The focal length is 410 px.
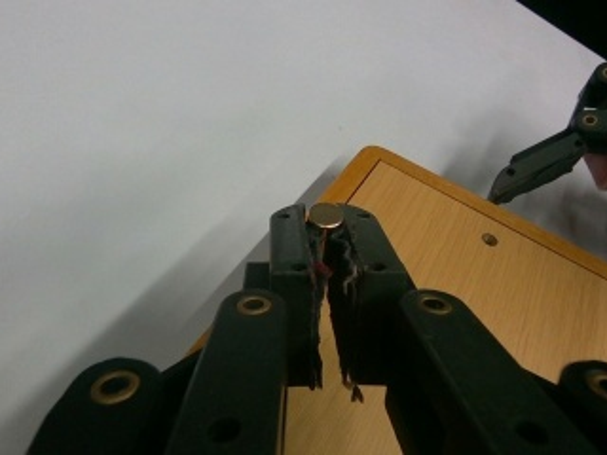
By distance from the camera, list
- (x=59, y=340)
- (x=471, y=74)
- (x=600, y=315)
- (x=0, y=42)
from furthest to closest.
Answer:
(x=471, y=74) > (x=0, y=42) > (x=600, y=315) > (x=59, y=340)

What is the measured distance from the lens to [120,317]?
12.3cm

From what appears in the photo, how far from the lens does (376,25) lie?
0.273 m

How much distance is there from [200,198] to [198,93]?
2.25 inches

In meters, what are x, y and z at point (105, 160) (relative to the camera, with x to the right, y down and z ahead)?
(-0.074, -0.025, 0.148)

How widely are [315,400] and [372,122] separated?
0.156 meters

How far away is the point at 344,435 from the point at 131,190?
0.351 feet

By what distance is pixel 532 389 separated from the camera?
4.3 cm

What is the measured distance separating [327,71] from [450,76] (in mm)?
95

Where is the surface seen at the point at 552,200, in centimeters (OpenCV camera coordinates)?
(14.1, -1.6, 24.1)

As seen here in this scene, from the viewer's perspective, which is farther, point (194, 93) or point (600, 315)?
point (194, 93)

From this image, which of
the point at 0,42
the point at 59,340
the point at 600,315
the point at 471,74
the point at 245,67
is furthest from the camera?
the point at 471,74

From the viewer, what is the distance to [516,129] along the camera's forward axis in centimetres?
26.7

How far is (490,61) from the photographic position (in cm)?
30.6

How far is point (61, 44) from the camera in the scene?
0.169m

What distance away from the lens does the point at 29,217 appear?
0.419ft

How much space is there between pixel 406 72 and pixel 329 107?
2.94 inches

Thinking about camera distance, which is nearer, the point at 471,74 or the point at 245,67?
the point at 245,67

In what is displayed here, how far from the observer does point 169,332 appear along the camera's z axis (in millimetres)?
126

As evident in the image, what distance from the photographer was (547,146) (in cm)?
17.5

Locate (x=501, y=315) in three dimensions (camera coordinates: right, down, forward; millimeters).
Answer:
(60, 27, 129)

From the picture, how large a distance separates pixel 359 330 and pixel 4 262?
0.112 metres

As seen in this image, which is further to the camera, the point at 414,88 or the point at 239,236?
the point at 414,88
